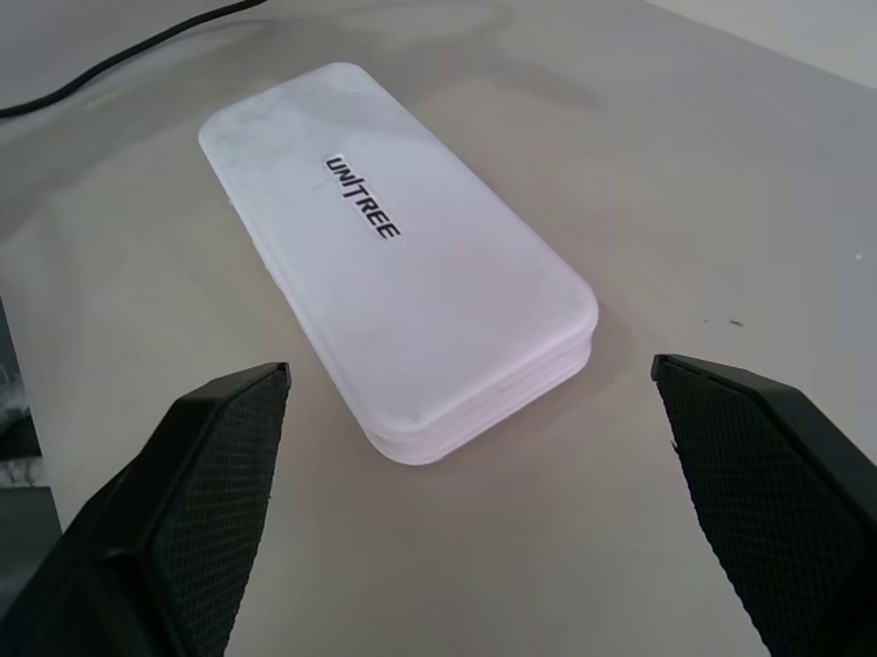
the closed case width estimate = 8.3 centimeters
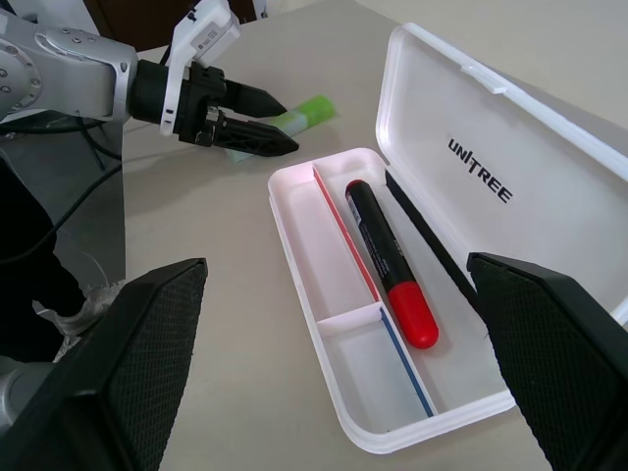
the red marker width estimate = 1.7 centimeters
